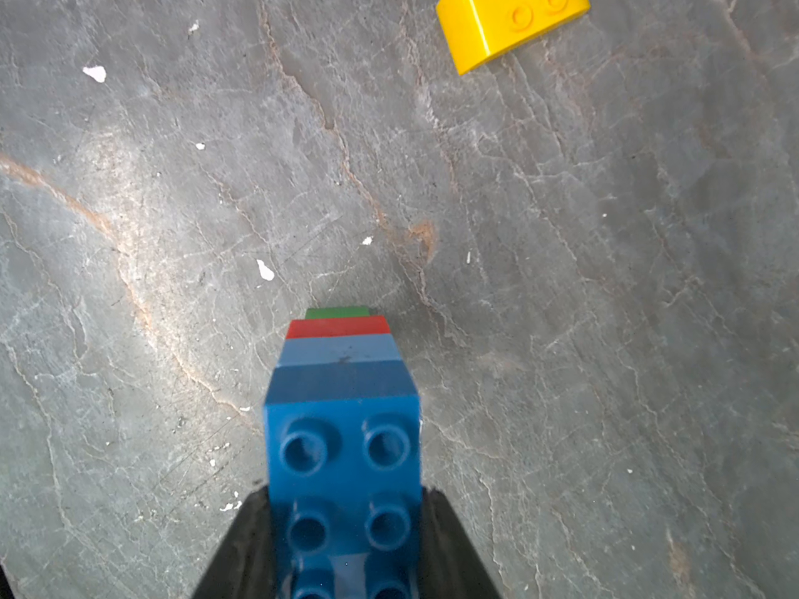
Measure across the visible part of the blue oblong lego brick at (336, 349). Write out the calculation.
Real size ≈ 3.0 cm
Edges: (281, 353), (396, 346)
Size in the image = √((396 - 281)² + (353 - 346)²) = 115 px
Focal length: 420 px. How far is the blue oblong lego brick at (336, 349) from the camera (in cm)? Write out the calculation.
Distance = focal length × real size / size in the image = 420 × 3.0 / 115 = 11.0 cm
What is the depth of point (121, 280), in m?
0.214
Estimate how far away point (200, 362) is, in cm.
22.2
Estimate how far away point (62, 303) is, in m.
0.215
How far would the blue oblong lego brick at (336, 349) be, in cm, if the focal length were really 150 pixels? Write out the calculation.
Distance = focal length × real size / size in the image = 150 × 3.0 / 115 = 3.9 cm
